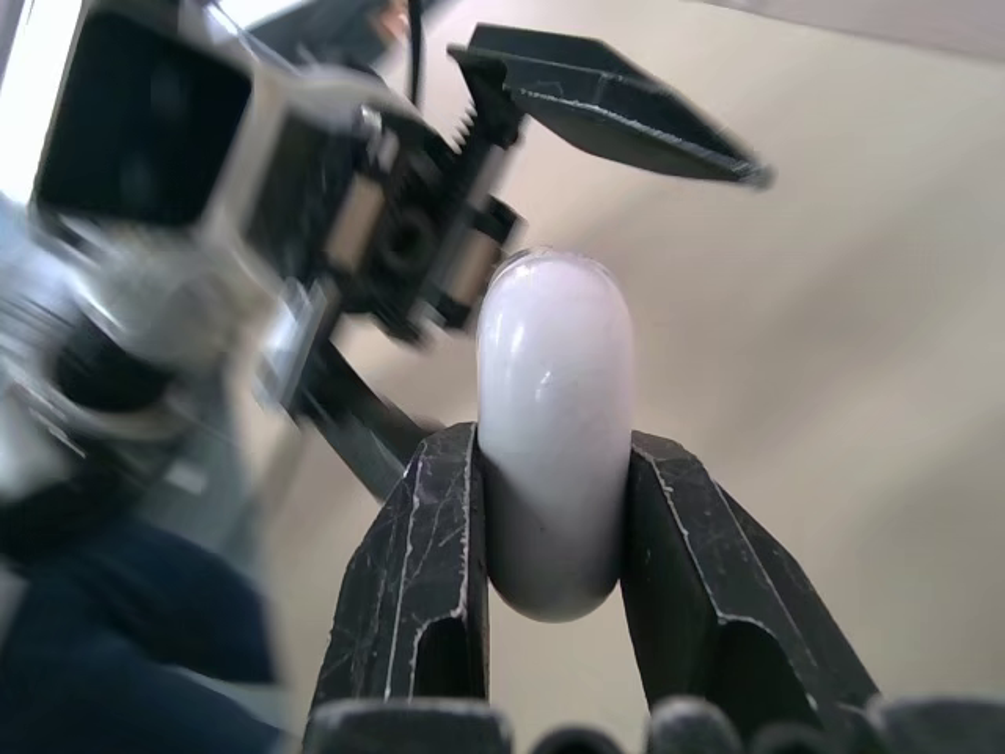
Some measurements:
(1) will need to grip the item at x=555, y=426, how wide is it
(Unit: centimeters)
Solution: Around 2cm.
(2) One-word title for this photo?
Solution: Grasp
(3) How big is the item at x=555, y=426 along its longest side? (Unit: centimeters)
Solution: Around 5cm.
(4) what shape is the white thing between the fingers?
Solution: Elongated with rounded ends, like a capsule
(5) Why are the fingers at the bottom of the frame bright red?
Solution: They aren't red, they're black with pale scratches.
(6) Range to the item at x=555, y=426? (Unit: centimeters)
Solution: Around 7cm.
